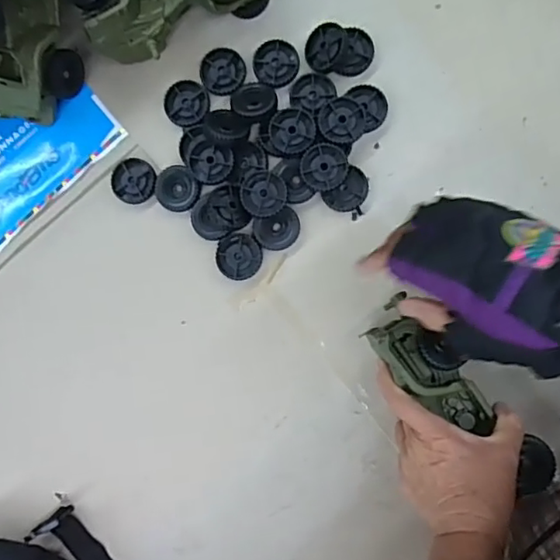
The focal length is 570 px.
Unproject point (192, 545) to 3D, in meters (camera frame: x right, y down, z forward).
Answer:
(-0.085, 0.259, 0.561)

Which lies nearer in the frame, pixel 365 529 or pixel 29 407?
pixel 365 529

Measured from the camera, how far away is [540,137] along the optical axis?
1.761 feet

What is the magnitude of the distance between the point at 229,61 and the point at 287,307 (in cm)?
24.7

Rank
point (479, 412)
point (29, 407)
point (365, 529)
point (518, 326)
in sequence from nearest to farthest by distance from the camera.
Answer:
point (518, 326), point (479, 412), point (365, 529), point (29, 407)

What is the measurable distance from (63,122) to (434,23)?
15.21 inches

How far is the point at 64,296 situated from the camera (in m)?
0.584

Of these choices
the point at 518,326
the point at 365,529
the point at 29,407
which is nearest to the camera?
the point at 518,326

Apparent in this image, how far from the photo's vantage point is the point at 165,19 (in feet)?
1.729

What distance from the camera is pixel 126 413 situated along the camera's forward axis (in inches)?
22.68

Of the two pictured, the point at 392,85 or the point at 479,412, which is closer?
the point at 479,412

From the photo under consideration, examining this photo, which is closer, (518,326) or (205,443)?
(518,326)

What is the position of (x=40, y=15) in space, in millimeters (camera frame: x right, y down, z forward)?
(-223, -247, 536)

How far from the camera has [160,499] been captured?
568mm

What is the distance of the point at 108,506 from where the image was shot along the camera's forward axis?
1.874ft

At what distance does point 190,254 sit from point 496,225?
29.6 cm

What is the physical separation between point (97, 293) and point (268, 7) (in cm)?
33.6

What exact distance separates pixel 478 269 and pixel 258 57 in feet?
1.072

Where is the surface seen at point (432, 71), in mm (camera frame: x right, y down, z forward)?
(146, -199, 549)

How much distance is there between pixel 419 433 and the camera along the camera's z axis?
458mm

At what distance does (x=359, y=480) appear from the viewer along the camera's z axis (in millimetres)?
540

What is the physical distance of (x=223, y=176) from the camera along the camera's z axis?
21.77 inches

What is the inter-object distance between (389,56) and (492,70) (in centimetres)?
9.8
